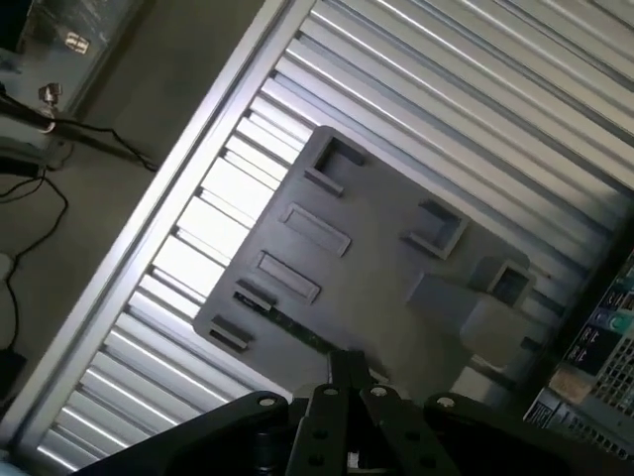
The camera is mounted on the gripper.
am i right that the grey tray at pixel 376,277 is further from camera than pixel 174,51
No
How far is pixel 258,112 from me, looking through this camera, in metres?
The depth is 0.336 m.
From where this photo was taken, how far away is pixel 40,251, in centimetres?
I'd estimate 119.8 cm.
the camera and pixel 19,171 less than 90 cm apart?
No
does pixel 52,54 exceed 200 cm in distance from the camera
No
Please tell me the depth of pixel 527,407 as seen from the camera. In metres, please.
About 0.323 m.
